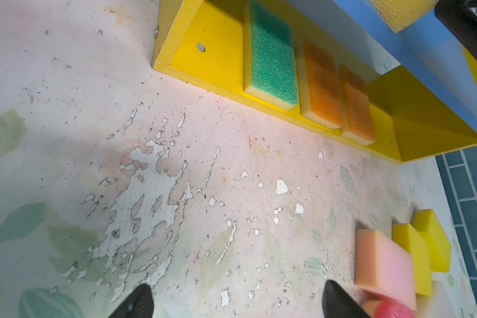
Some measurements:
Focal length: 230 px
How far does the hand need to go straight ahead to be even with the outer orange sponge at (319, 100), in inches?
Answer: I'd say 9.6in.
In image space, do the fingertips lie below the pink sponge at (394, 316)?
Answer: Nope.
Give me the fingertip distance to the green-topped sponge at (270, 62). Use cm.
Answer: 23.4cm from the fingertips.
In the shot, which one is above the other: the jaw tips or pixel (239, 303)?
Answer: The jaw tips appear above pixel (239, 303) in the shot.
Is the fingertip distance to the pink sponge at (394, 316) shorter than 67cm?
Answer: Yep.
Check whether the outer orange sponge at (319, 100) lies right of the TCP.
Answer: Yep.
